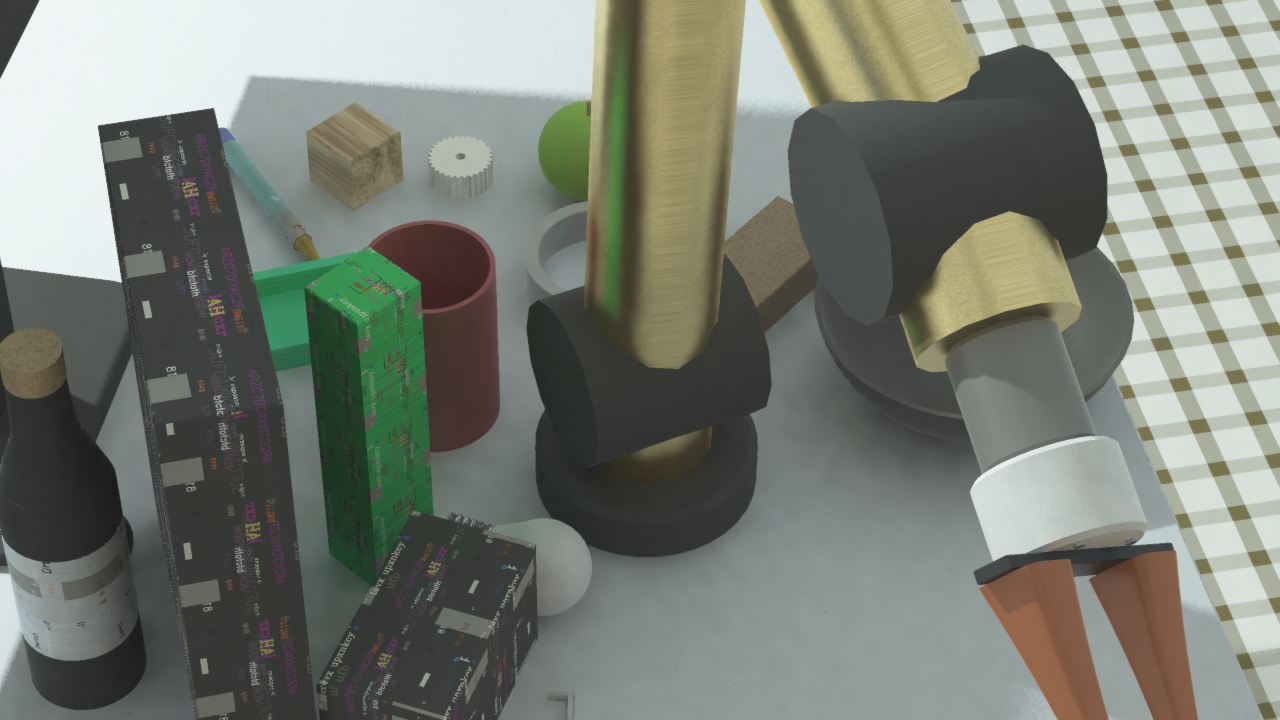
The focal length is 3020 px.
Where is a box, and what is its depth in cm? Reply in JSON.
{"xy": [369, 406], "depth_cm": 151.4}
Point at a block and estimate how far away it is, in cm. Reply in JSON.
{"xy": [355, 156], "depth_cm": 180.0}
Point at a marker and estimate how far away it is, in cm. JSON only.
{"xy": [267, 196], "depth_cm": 181.6}
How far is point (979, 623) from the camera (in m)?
1.599
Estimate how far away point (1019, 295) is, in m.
1.207
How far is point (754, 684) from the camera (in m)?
1.569
